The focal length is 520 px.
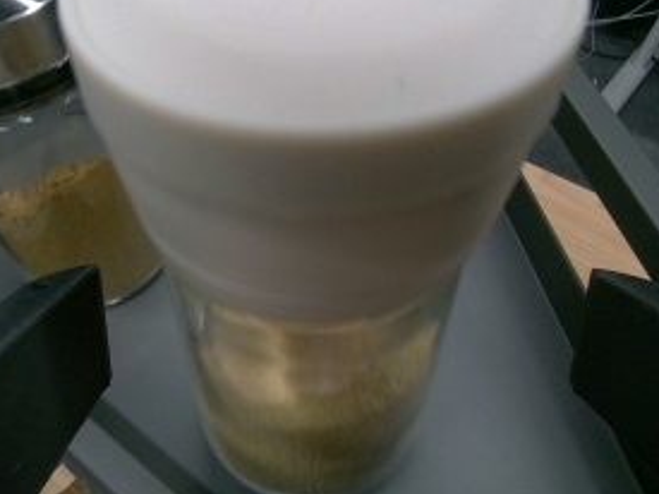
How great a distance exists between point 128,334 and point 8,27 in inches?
4.81

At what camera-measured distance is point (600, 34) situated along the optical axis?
196.6 cm

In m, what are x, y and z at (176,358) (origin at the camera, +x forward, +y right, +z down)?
(0.208, -0.063, 0.045)

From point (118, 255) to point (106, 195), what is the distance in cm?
2.8

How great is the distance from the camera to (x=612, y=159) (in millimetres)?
233

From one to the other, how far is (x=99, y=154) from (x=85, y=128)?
0.010 meters

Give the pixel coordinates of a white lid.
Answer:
(327, 260)

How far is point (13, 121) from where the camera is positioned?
0.152 m

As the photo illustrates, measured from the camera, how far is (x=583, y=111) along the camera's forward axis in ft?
0.817

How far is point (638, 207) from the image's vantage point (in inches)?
8.67

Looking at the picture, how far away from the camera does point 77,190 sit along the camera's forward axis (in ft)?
0.563

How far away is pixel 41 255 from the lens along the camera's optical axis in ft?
0.609

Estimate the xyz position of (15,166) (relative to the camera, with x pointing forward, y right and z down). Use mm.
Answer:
(160, -100, -26)

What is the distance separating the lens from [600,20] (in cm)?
199.5
